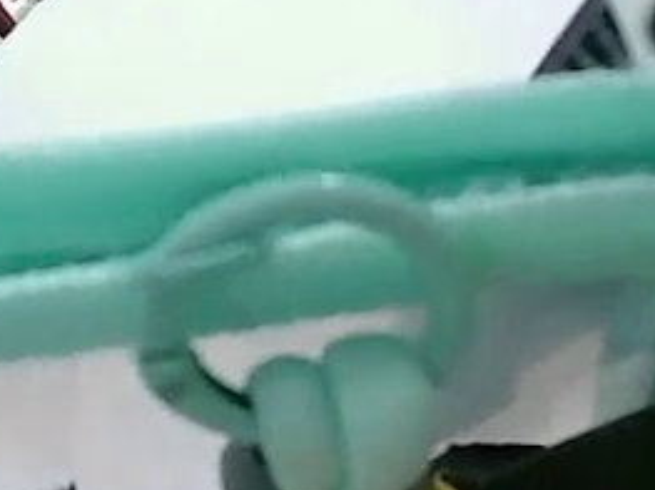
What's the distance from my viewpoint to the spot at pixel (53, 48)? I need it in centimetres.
43.4 centimetres
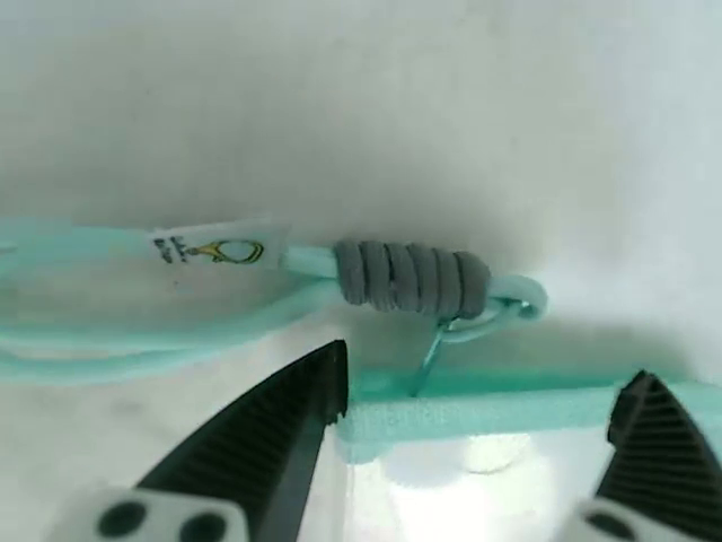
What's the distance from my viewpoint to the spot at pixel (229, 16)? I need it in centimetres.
12.0 centimetres
